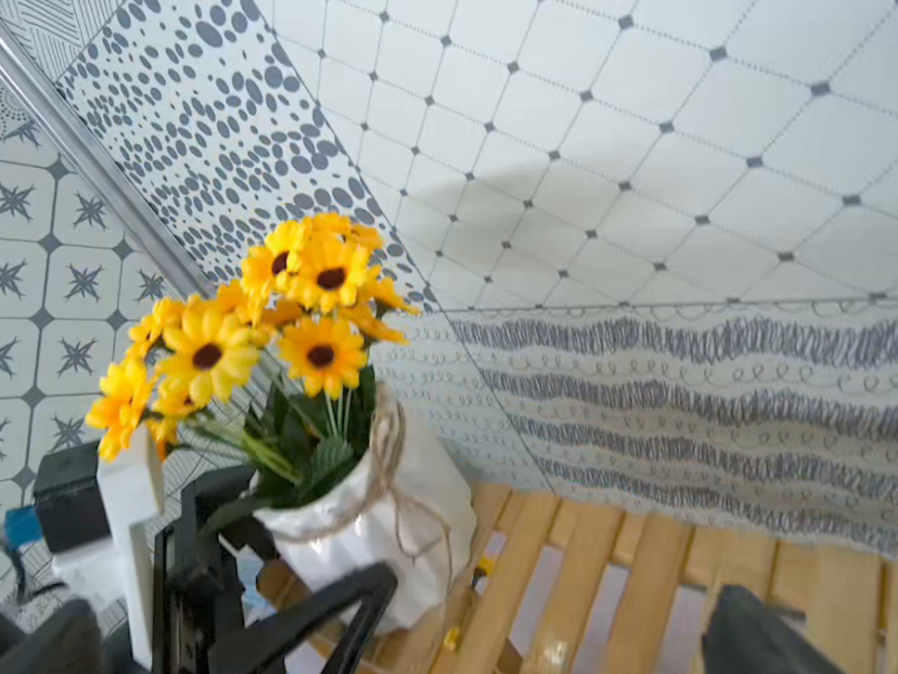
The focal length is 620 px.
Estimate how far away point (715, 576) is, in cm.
23.8
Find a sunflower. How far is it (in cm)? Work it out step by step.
Pixel: (321, 346)
Opposite edges: (305, 319), (344, 387)
Size in pixels = sqrt((344 - 305)^2 + (387 - 319)^2) = 78 px
Real size ≈ 3.1 cm
Distance from the camera = focal length * real size / size in pixels = 620 * 3.1 / 78 = 24.6 cm
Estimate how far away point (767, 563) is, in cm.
23.2
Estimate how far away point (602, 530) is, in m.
0.279
